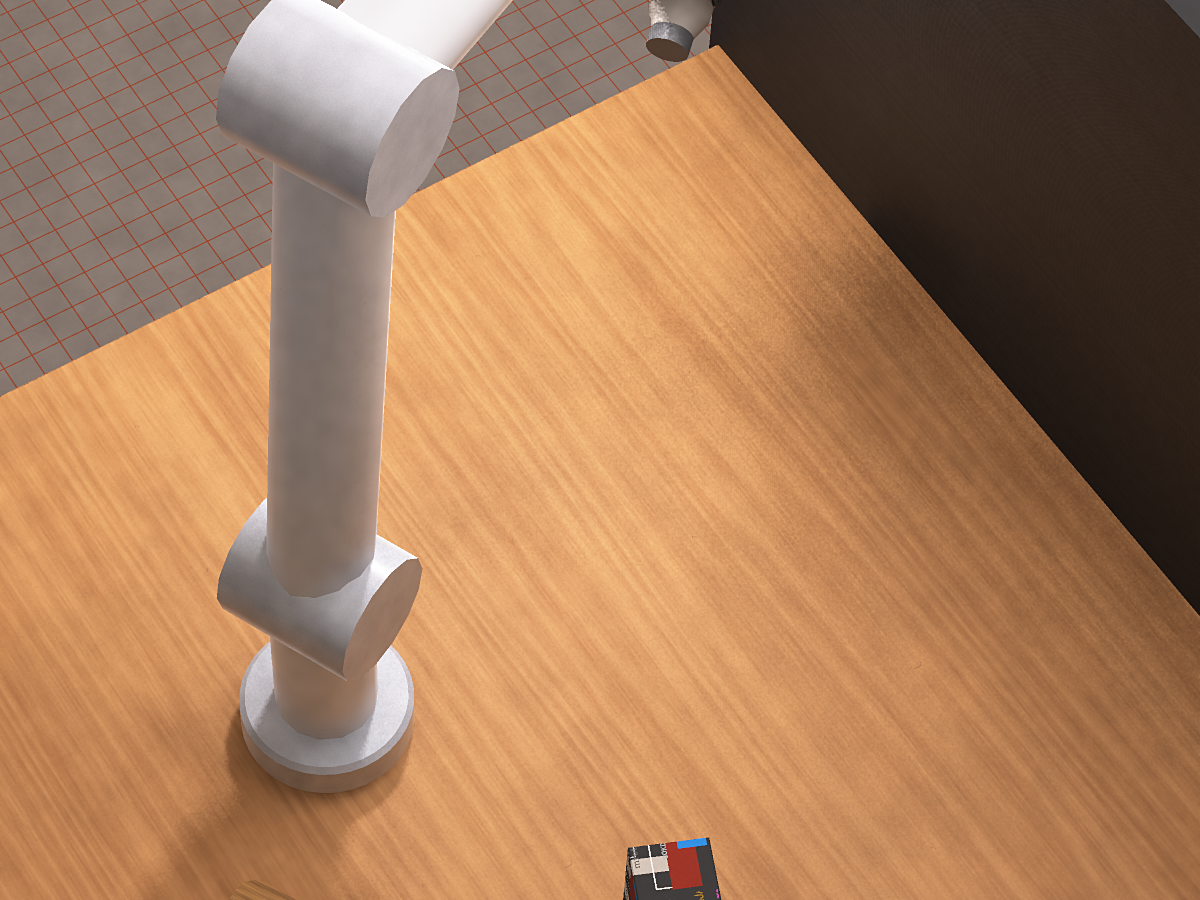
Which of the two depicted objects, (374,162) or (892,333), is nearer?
(374,162)

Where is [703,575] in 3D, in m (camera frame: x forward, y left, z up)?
(2.592, -0.075, -0.091)

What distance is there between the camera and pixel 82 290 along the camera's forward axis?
3755mm

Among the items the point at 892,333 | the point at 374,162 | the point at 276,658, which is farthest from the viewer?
the point at 892,333

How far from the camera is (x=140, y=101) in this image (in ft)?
12.777

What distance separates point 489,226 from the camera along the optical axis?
2.757m

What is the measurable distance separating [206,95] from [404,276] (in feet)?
4.048

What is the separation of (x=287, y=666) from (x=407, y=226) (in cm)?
48.0

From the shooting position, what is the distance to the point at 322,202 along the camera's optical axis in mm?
2006

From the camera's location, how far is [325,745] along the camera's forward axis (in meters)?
2.466

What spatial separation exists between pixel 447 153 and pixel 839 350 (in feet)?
4.071

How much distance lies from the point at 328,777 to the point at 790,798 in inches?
12.73

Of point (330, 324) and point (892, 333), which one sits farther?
point (892, 333)

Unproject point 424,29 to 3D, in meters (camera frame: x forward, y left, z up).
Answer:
(2.000, 0.098, 0.236)

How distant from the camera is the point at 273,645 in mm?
2404

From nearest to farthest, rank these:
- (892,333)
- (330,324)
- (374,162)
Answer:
(374,162) → (330,324) → (892,333)

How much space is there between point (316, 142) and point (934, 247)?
33.21 inches

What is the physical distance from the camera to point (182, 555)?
2586mm

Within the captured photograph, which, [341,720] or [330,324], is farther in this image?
[341,720]

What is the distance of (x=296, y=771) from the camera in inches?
96.87

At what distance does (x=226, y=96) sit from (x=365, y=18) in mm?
91

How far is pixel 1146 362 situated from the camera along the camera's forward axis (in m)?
2.482

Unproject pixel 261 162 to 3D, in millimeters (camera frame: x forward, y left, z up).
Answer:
(3855, 366, 311)
